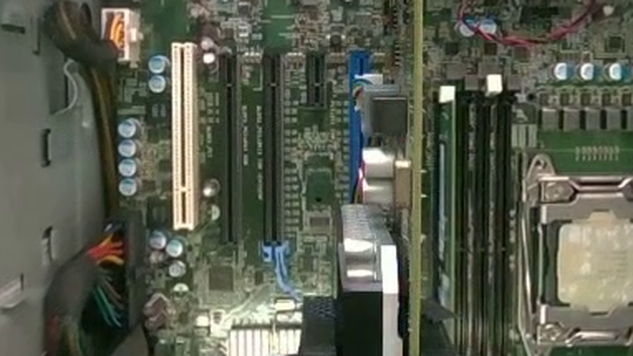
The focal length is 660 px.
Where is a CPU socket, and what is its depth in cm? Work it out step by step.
Position in the image: (599, 283)
Endpoints: (599, 176), (599, 345)
Span in the image = 345 − 176 = 169 px
Physical span ≈ 8.3 cm
Depth = focal length × physical span ÷ span in the image = 660 × 8.3 ÷ 169 = 32.4 cm
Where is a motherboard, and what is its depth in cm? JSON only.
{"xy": [599, 237], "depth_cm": 31.2}
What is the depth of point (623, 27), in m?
0.32
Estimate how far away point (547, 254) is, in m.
0.32
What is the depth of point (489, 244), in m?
0.32
